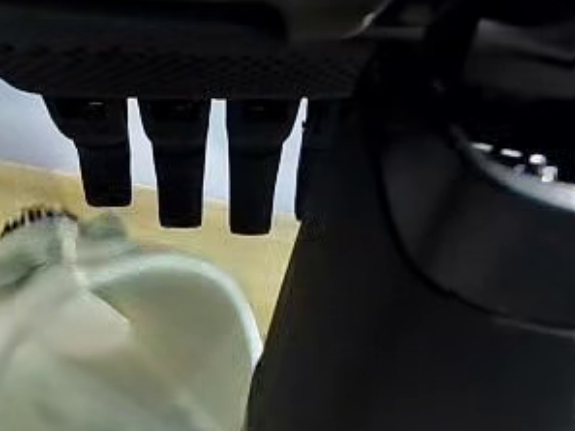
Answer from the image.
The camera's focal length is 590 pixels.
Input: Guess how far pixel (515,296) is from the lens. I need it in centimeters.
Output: 5.4
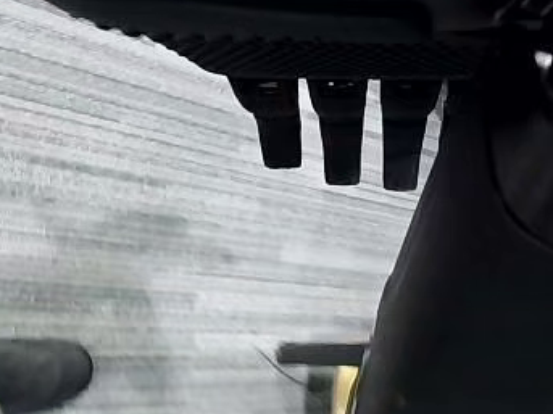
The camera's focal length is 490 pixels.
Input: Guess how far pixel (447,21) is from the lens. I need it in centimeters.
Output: 5.1
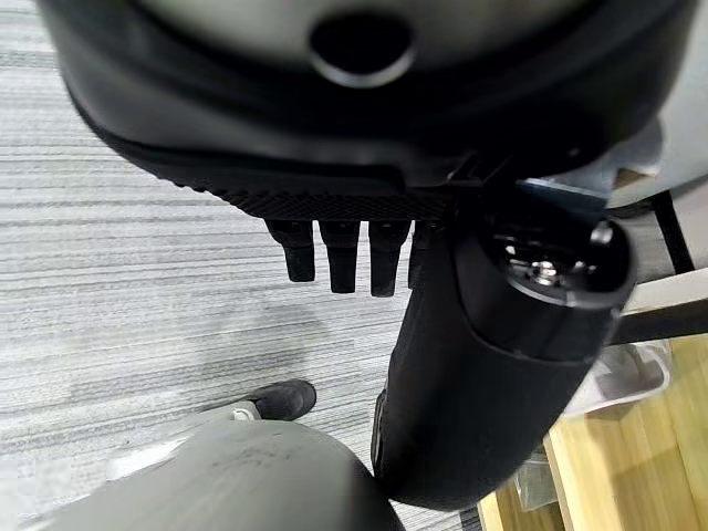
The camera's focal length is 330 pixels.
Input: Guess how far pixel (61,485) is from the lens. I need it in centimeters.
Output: 44.2
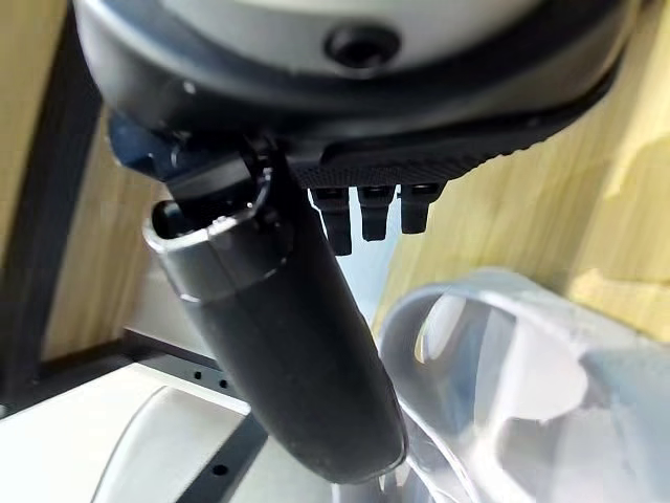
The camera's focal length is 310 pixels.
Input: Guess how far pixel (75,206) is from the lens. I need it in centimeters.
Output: 23.7
